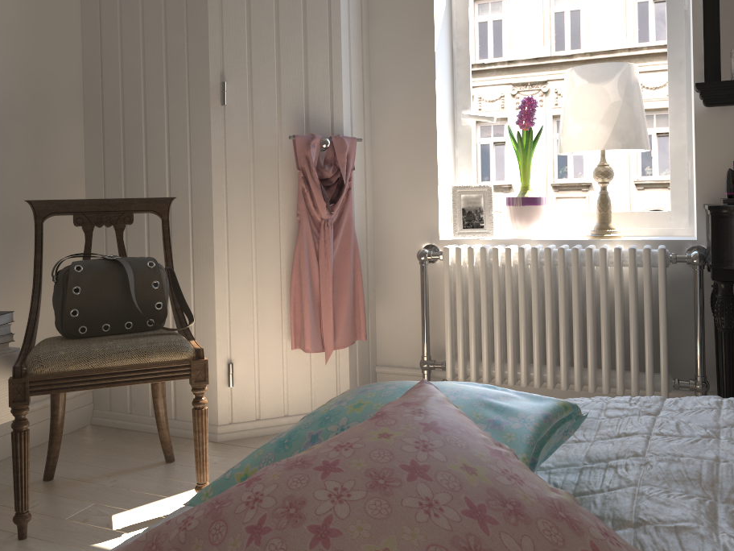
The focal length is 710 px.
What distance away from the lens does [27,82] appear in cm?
250

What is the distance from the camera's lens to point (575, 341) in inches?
102

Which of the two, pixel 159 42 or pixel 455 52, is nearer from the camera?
pixel 159 42

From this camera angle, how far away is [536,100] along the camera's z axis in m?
2.82

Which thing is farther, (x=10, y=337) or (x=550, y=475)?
(x=10, y=337)

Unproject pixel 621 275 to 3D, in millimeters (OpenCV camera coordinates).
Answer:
(890, -4, 2517)

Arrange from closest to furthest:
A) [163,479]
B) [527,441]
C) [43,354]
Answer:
[527,441] < [43,354] < [163,479]

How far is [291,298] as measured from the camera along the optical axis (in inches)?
104

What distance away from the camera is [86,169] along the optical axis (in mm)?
2777

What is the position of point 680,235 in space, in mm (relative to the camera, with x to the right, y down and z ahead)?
(1229, -158, 2815)

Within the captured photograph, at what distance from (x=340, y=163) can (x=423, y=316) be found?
0.70m

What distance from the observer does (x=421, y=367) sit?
2.89 meters

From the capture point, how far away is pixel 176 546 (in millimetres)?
588

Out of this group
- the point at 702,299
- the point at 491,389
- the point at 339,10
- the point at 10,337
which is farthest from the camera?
the point at 339,10

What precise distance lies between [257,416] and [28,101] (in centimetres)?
143

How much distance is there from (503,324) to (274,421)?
3.09ft

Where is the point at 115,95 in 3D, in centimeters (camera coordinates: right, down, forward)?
(-98, -70, 269)

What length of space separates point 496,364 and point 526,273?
0.36 m

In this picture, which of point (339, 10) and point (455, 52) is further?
point (455, 52)

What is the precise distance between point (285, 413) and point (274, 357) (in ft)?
0.73

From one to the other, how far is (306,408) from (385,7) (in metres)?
1.66

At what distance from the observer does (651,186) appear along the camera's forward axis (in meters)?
2.82

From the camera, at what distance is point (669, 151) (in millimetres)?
2780
